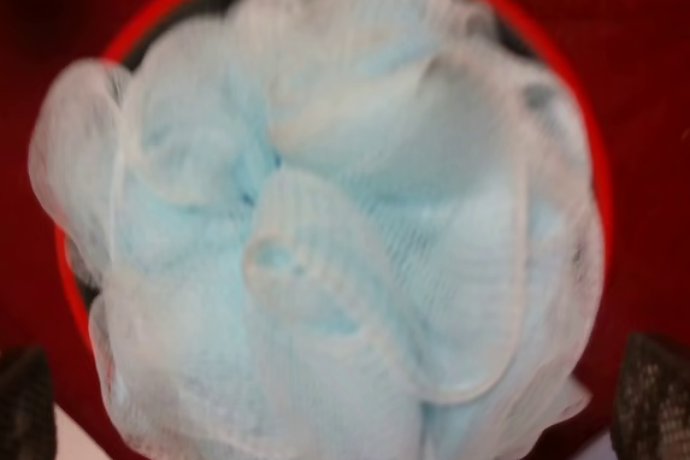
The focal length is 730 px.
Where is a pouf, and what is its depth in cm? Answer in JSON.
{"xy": [317, 226], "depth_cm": 14.0}
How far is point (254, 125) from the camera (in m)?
0.154
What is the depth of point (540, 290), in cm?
15.5
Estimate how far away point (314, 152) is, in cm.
14.0
